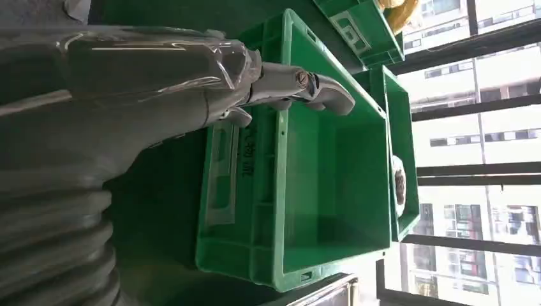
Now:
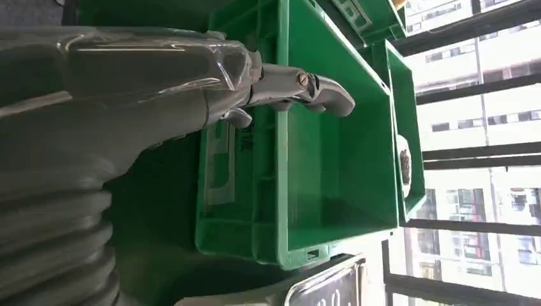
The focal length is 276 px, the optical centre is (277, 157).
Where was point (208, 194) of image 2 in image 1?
[209, 214]
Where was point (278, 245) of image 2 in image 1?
[274, 268]
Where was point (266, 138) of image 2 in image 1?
[266, 166]
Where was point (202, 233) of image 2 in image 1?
[202, 252]
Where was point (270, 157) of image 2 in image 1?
[269, 185]
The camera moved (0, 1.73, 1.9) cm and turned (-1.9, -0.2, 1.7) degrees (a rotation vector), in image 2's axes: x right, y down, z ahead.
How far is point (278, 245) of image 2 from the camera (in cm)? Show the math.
In image 1: (274, 268)
Lens distortion: small
With the camera's turn undone = (274, 268) rotated by (1.9, 0.2, -1.7) degrees = (278, 258)
Shift in y = 258 − 245 = 13 px
Pixels from centre = 258 − 157 = 101 px
Depth = (focal length × move down − pixels from centre × move ahead) / shift = (276 × 1.73 − 101 × 1.9) / 13 = (477.48 − 191.9) / 13 = 285.58 / 13 = 22.0 cm
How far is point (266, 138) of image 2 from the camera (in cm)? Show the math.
In image 1: (266, 166)
Lens distortion: small
With the camera's turn undone = (266, 166) rotated by (1.9, 0.2, -1.7) degrees = (267, 157)
Shift in y = 157 − 138 = 19 px
Pixels from centre = 157 − 157 = 0 px
Depth = (focal length × move down − pixels from centre × move ahead) / shift = (276 × 1.73 − 0 × 1.9) / 19 = (477.48 − 0) / 19 = 477.48 / 19 = 25.1 cm
